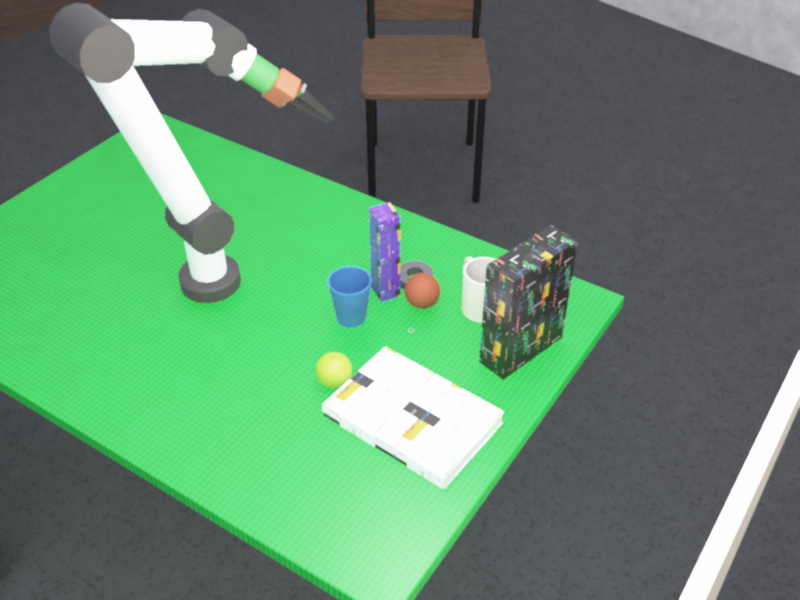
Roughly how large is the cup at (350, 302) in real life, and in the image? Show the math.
Actual size ≈ 11.0 cm
Opposite edges: (350, 266), (350, 327)
Apparent size = 327 − 266 = 61 px
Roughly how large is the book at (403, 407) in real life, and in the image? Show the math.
Actual size ≈ 24.5 cm
Opposite edges: (353, 377), (475, 451)
Apparent size = √((475 − 353)² + (451 − 377)²) = 143 px
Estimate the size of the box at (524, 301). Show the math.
Actual size ≈ 24.4 cm
Opposite edges: (513, 372), (535, 234)
Apparent size = √((535 − 513)² + (372 − 234)²) = 140 px
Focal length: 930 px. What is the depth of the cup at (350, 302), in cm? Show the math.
Depth = focal length × actual size / apparent size = 930 × 11.0 / 61 = 167.7 cm
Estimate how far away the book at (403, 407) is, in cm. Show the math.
Depth = focal length × actual size / apparent size = 930 × 24.5 / 143 = 159.3 cm
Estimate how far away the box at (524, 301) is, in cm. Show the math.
Depth = focal length × actual size / apparent size = 930 × 24.4 / 140 = 162.1 cm
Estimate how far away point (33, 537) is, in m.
2.38
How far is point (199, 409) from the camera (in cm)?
155.0
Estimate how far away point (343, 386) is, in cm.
155.1
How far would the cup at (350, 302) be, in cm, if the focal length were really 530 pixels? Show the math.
Depth = focal length × actual size / apparent size = 530 × 11.0 / 61 = 95.6 cm
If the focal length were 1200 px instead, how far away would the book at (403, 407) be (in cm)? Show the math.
Depth = focal length × actual size / apparent size = 1200 × 24.5 / 143 = 205.6 cm
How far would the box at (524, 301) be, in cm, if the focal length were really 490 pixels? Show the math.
Depth = focal length × actual size / apparent size = 490 × 24.4 / 140 = 85.4 cm
